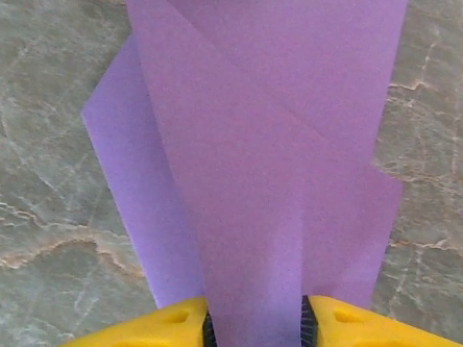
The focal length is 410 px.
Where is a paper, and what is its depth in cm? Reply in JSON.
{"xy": [265, 67], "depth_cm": 12.4}
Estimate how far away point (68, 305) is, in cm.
11.0
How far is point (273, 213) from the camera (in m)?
0.107
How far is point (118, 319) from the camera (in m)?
0.109
